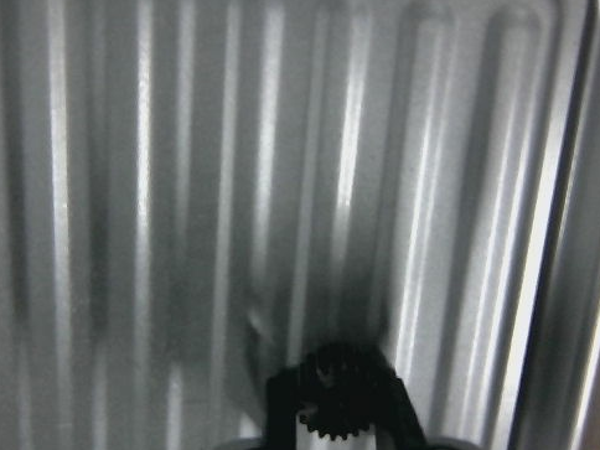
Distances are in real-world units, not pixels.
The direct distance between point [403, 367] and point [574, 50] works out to nine centimetres.
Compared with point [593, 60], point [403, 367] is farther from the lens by two centimetres.
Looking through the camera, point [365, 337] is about fifteen centimetres away.
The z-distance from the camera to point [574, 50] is fourteen centimetres.
